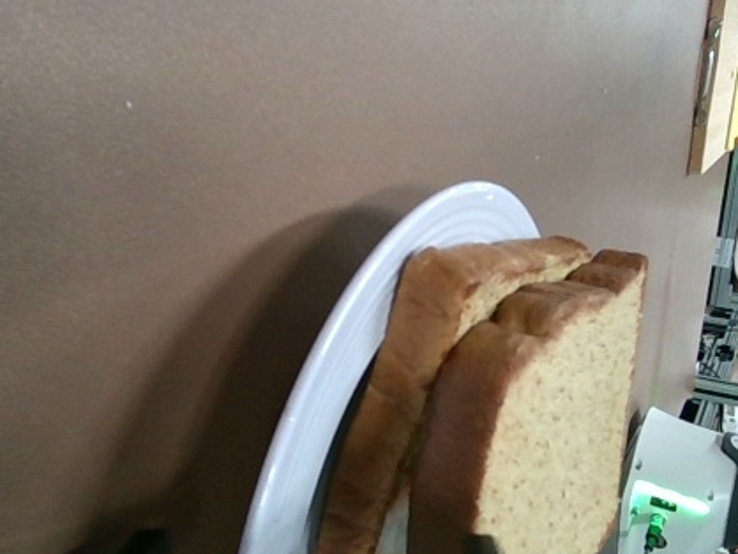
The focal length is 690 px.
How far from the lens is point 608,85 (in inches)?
18.22

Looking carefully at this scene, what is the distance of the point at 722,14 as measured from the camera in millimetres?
794

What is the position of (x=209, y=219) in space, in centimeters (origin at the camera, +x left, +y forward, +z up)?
(3.8, 16.2, 1.3)

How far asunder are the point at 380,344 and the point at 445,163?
0.363ft

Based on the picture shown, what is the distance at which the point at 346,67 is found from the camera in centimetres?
20.3

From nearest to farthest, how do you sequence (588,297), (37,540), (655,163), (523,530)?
(37,540) → (523,530) → (588,297) → (655,163)

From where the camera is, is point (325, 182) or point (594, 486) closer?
point (325, 182)

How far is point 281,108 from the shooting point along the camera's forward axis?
180 millimetres

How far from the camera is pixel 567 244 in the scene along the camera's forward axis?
24.9cm

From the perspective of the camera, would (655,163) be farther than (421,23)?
Yes

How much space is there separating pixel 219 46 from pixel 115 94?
0.03 meters

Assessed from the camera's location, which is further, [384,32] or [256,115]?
[384,32]

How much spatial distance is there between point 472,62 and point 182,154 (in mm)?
158

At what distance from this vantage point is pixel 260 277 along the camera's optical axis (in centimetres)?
18.1

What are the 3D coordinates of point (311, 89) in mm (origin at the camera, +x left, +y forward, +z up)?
(16, 190, 51)

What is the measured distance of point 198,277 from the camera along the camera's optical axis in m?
0.16

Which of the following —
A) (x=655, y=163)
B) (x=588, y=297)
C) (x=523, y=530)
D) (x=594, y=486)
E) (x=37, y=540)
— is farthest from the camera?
(x=655, y=163)

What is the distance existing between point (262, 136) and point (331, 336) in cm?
5.7

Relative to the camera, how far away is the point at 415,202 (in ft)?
0.82

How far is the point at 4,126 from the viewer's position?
118mm

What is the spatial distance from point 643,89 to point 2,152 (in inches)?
21.20

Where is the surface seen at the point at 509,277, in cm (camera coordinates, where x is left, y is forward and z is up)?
(-3.9, 19.4, 0.0)

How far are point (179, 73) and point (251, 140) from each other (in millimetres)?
27
